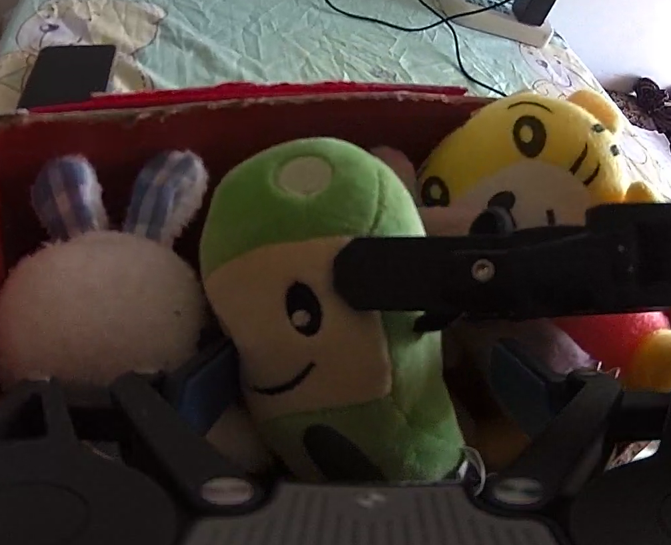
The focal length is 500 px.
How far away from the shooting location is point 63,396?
3.40 inches

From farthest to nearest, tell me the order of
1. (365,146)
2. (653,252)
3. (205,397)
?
(365,146), (205,397), (653,252)

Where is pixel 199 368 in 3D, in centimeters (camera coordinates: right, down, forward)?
(-3.3, 2.4, 11.6)

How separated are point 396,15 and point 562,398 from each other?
1.859 ft

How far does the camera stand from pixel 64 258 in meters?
0.132

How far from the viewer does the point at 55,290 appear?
125 mm

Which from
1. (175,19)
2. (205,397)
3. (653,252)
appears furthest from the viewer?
(175,19)

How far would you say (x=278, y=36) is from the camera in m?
0.457

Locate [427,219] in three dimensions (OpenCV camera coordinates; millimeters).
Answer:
(38, -21, 200)

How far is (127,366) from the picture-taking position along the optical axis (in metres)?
0.129

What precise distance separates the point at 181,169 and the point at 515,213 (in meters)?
0.141

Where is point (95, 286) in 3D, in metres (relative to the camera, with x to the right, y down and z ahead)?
(-0.069, 0.005, 0.130)

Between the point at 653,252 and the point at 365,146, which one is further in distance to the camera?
the point at 365,146

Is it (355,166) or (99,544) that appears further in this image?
(355,166)

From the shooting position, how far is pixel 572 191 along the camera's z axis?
0.195m

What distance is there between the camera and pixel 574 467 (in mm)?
66

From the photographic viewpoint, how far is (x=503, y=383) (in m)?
0.125

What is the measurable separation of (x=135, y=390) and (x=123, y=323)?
0.046 meters

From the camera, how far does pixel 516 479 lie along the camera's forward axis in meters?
0.064

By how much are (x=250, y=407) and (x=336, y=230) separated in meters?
0.058

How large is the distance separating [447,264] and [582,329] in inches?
4.58

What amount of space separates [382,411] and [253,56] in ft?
1.274

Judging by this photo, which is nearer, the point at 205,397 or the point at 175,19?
the point at 205,397
